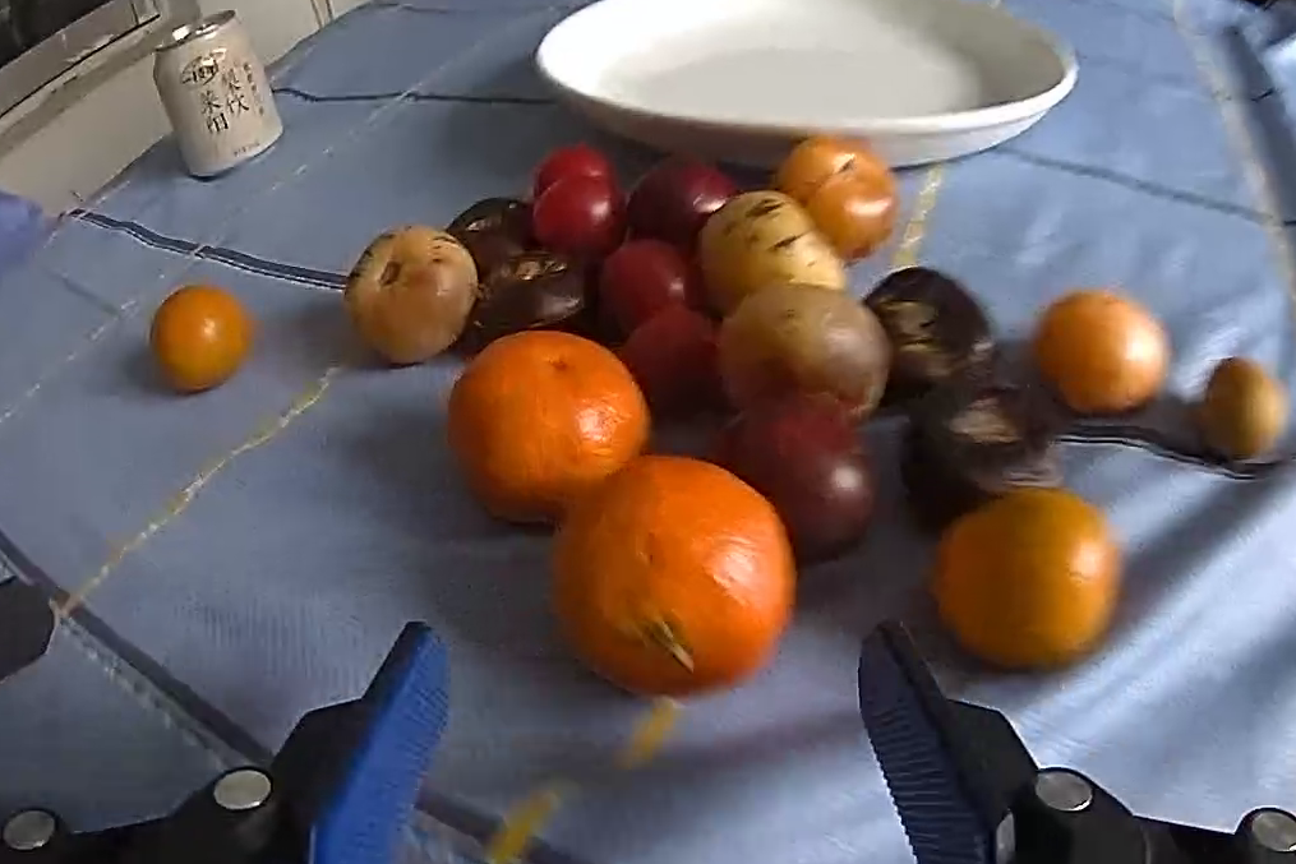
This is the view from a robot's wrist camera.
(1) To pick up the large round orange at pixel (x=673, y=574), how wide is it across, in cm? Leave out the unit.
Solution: 4.4
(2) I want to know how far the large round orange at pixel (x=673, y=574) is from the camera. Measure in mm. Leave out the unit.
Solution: 133
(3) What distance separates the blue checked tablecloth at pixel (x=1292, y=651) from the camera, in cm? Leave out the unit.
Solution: 13.7
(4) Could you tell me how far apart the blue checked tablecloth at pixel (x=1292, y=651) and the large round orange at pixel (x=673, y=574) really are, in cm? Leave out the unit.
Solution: 15.1
